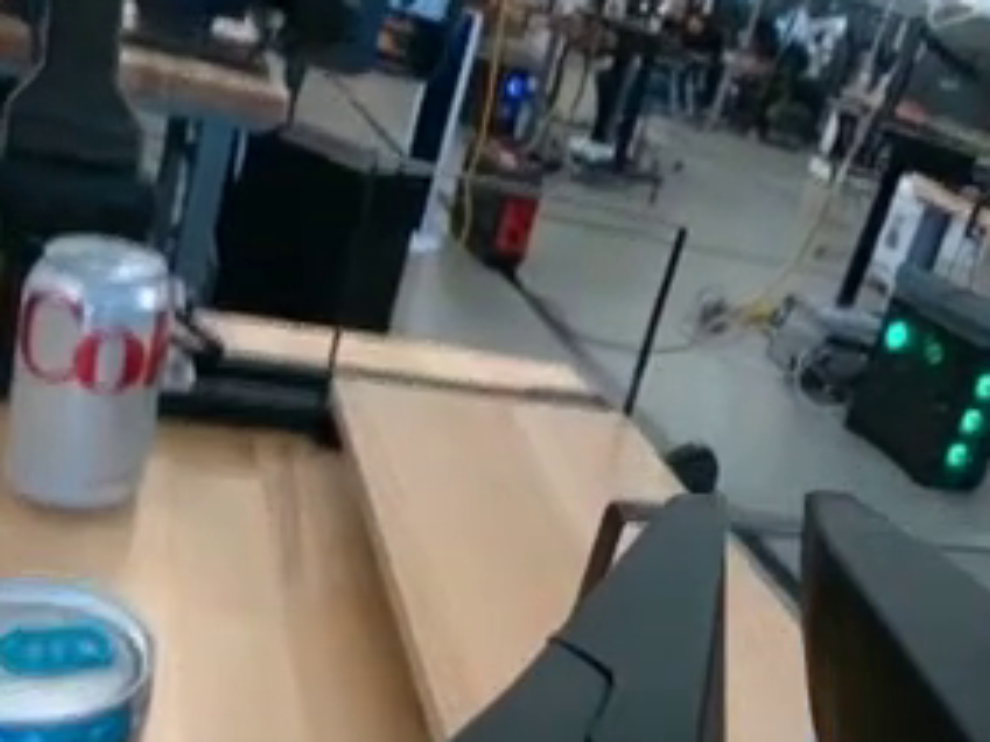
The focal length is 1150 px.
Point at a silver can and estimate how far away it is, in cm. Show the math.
Position in the image: (96, 285)
Endpoints: (76, 509), (103, 234)
Span in the image = √((103 − 76)² + (509 − 234)²) = 276 px
True span ≈ 13.2 cm
Depth = focal length × true span ÷ span in the image = 1150 × 13.2 ÷ 276 = 55.0 cm
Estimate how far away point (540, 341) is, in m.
3.521
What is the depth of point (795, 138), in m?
5.076
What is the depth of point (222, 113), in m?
1.796
